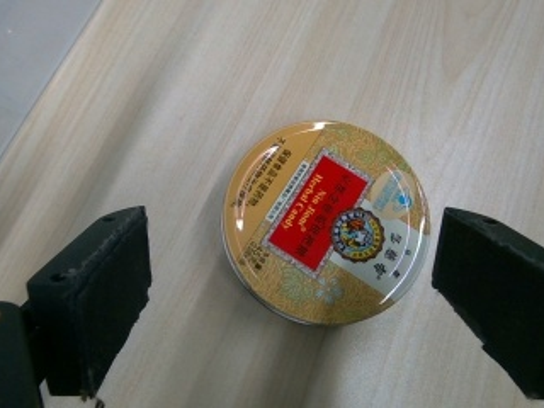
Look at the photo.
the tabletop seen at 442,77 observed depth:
17 centimeters.
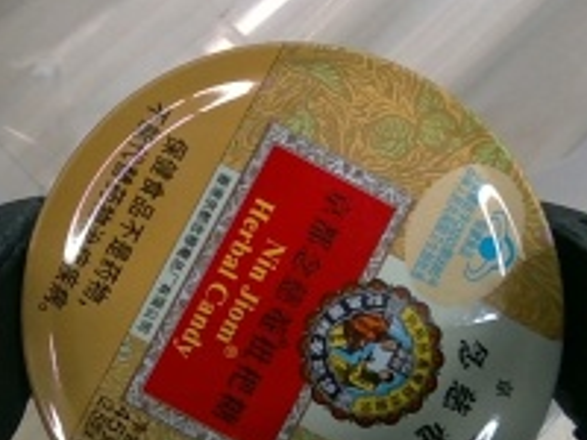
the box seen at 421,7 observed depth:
22 centimeters.
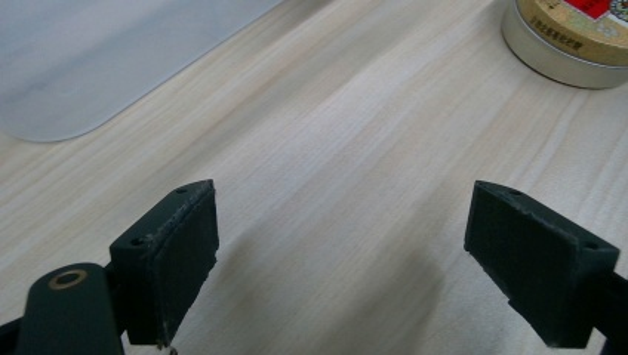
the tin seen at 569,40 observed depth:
13 centimeters.
